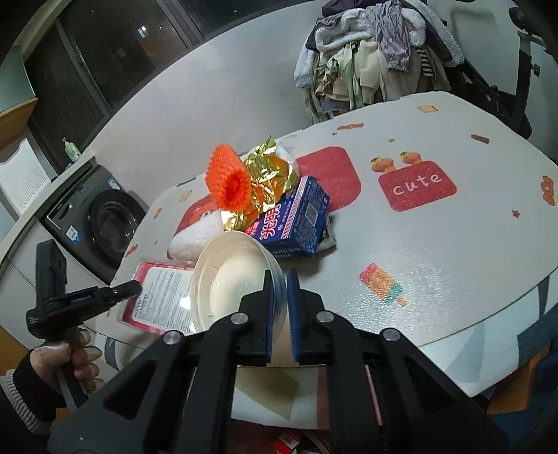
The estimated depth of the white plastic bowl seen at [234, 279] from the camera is 152 mm.
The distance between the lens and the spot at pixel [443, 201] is 191 mm.
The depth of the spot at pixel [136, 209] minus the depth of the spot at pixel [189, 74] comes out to 269 mm.
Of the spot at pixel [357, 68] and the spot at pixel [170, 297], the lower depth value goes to the spot at pixel [170, 297].
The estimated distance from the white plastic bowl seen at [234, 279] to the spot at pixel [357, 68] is 766 mm.
